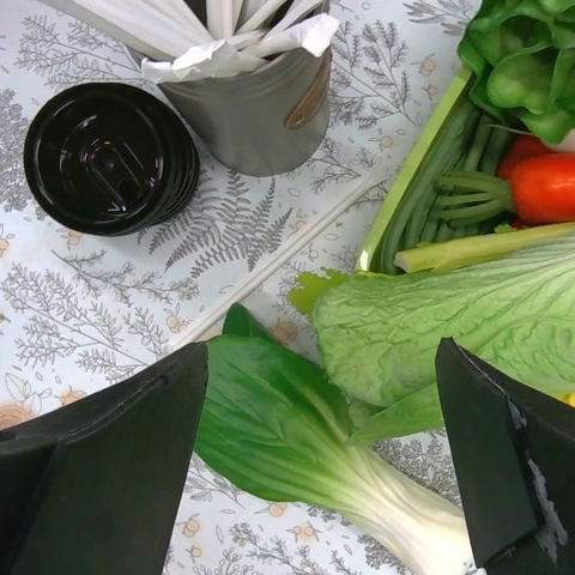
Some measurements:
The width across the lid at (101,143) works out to 0.093 m.
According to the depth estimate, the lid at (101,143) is 0.291 m from the camera.
